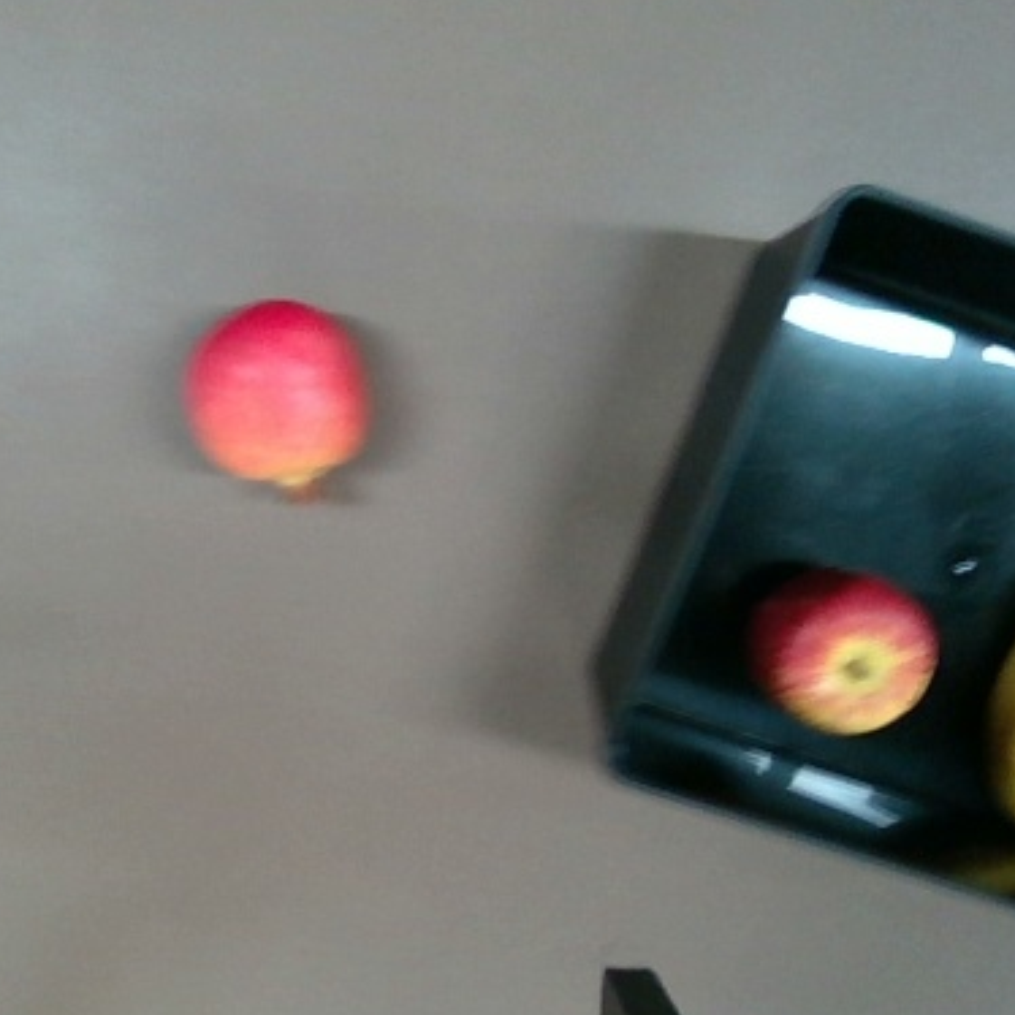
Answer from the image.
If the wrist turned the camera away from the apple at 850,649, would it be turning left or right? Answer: left
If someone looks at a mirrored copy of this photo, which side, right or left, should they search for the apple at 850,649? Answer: left
